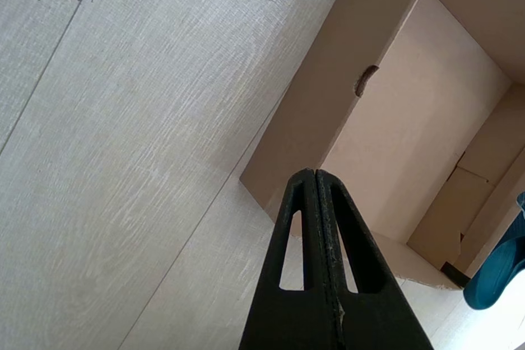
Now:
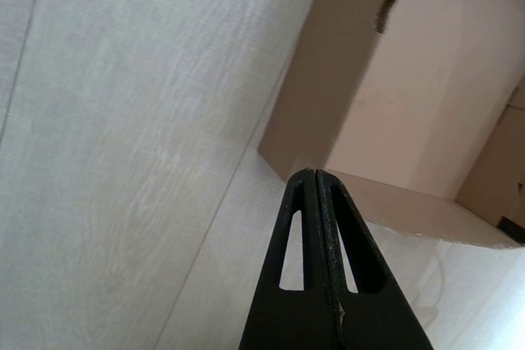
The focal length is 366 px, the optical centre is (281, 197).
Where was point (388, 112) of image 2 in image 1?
[355, 160]
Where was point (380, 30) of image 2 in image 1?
[358, 94]
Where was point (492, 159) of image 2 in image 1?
[440, 211]
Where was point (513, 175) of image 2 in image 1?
[456, 227]
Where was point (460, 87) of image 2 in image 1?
[417, 146]
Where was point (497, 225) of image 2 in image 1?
[441, 269]
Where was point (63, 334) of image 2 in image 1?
[24, 335]
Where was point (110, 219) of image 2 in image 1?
[94, 225]
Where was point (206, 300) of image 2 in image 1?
[171, 314]
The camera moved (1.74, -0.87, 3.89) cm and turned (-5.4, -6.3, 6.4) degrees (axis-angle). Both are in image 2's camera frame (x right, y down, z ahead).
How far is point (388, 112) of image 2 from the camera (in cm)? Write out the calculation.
In image 1: (355, 160)
Lens distortion: small
Corrected for the turn = (355, 160) rotated by (5.4, 6.3, -6.4) degrees = (393, 112)
Shift in x = 393 - 388 = 5 px, too small to triangulate
Depth: about 40.5 cm
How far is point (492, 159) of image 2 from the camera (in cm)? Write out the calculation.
In image 1: (440, 211)
Lens distortion: small
Corrected for the turn = (440, 211) rotated by (5.4, 6.3, -6.4) degrees = (490, 155)
Shift in y = 155 - 159 = -4 px, too small to triangulate
Depth: about 47.4 cm
